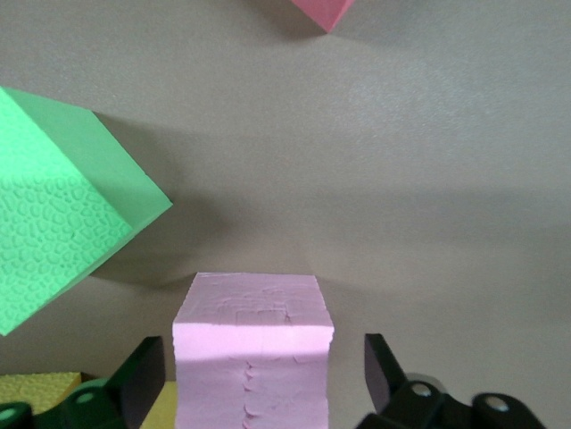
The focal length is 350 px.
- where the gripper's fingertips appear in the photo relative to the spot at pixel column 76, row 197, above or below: below
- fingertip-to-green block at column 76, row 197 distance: 102 mm
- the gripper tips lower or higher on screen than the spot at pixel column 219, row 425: higher
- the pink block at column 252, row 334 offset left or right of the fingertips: 2 mm to the left
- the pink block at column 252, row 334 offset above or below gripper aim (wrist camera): 20 mm up
